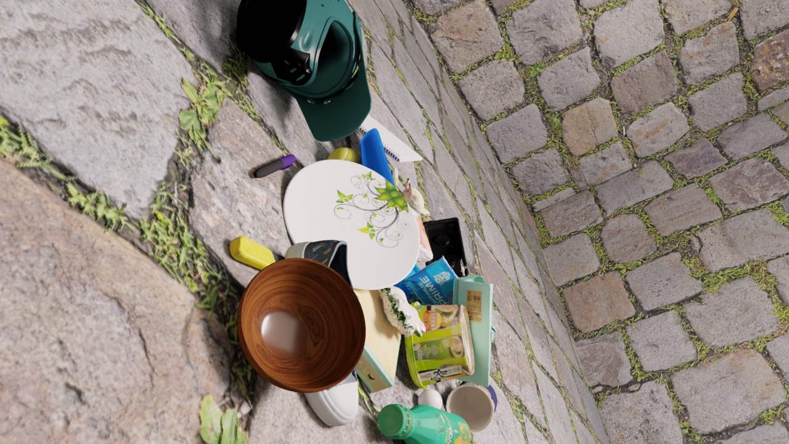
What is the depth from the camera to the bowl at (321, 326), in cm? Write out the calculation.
Edges: (300, 258), (300, 392)
True size across the line of sight ≈ 14.9 cm
Apparent size = 392 − 258 = 134 px
Focal length ≈ 570 px
Depth = focal length × true size ÷ apparent size = 570 × 14.9 ÷ 134 = 63.4 cm
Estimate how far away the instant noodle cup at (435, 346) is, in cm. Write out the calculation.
Edges: (425, 305), (425, 387)
True size across the line of sight ≈ 14.0 cm
Apparent size = 387 − 305 = 82 px
Depth = focal length × true size ÷ apparent size = 570 × 14.0 ÷ 82 = 97.3 cm
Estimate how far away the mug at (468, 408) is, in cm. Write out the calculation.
Edges: (445, 406), (495, 406)
True size across the line of sight ≈ 9.4 cm
Apparent size = 495 − 445 = 50 px
Depth = focal length × true size ÷ apparent size = 570 × 9.4 ÷ 50 = 107.2 cm
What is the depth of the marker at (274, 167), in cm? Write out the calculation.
Edges: (252, 176), (296, 158)
True size across the line of sight ≈ 6.9 cm
Apparent size = √((296 − 252)² + (176 − 158)²) = 48 px
Depth = focal length × true size ÷ apparent size = 570 × 6.9 ÷ 48 = 81.9 cm
